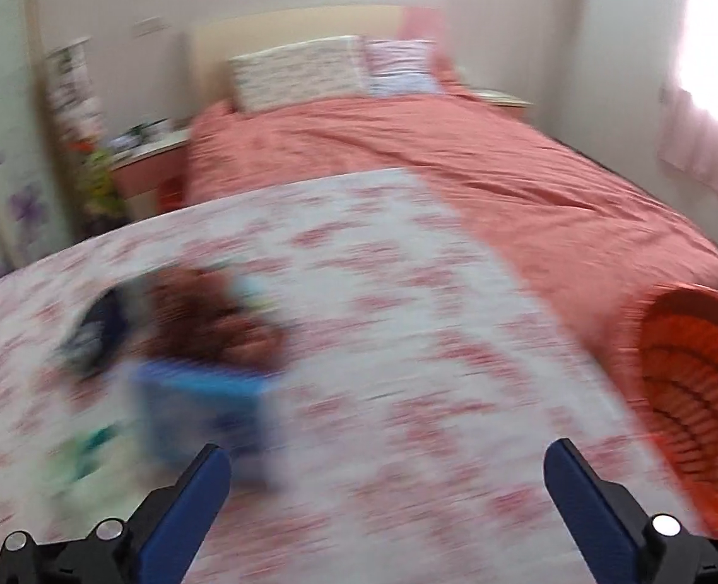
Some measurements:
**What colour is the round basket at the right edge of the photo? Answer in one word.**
Red

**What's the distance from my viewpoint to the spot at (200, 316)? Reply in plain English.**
18.2 cm from the camera.

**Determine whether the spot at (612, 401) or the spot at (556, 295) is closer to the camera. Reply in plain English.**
That's the spot at (612, 401).

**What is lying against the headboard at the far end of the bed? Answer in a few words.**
Pillows

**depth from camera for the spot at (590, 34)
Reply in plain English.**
Somewhere near 202.7 cm.

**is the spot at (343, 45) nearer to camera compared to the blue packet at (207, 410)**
no

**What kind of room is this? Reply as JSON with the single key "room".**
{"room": "bedroom"}

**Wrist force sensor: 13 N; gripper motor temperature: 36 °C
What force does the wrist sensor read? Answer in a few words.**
13 N

